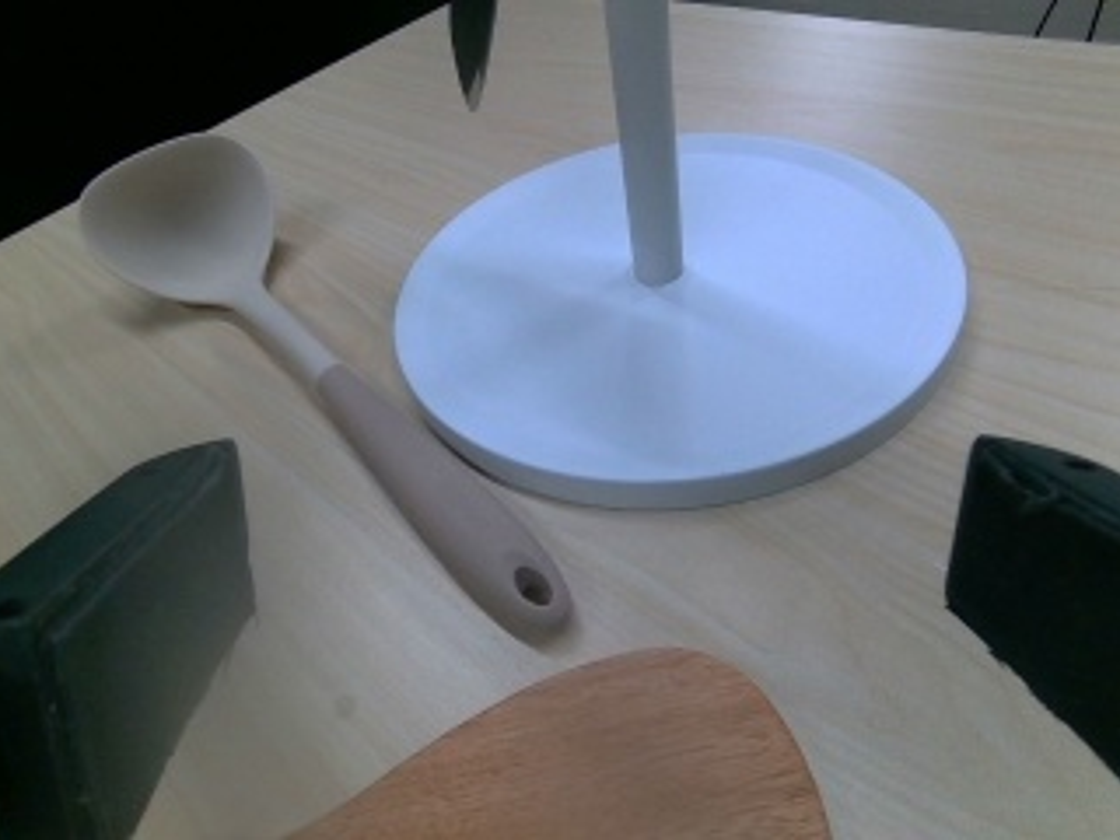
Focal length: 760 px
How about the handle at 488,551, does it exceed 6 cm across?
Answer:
Nope.
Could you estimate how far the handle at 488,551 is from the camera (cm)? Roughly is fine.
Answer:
Around 21 cm.
